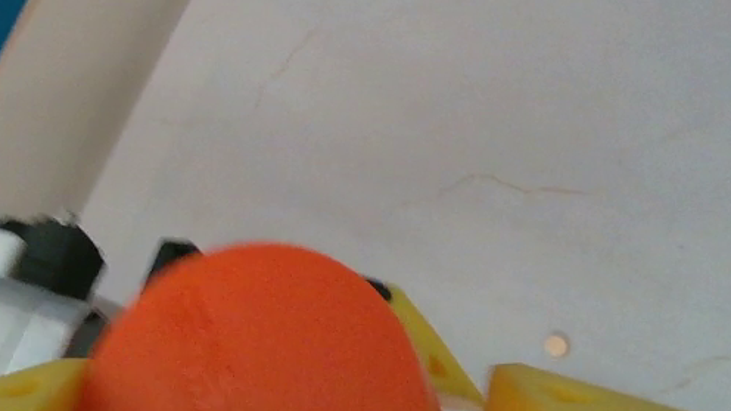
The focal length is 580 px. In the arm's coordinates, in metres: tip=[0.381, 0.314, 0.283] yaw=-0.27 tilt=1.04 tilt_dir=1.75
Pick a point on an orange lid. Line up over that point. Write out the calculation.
Orange lid: pixel (255, 399)
Spot straight below the gripper: (292, 389)
Offset right in the image ≈ 0.011 m, after correcting for the viewing angle (in raw pixels, the point is left of the landing spot)
Offset up in the image ≈ -0.003 m
Image right, in the arm's axes = (cos(yaw), sin(yaw)) = (cos(-0.27), sin(-0.27)) = (0.964, -0.267)
Image up, in the arm's axes = (-sin(yaw), cos(yaw)) = (0.267, 0.964)
Move = offset right · image right + offset up · image up = 0.011 · (0.964, -0.267) + (-0.003) · (0.267, 0.964) = (0.010, -0.006) m
Goal = tip + move = (0.381, 0.314) + (0.010, -0.006) = (0.391, 0.308) m
Length of the move = √(0.010² + (-0.006)²) = 0.012 m
Lined up to begin with (within 0.02 m)? 0.012 < 0.02, so yes
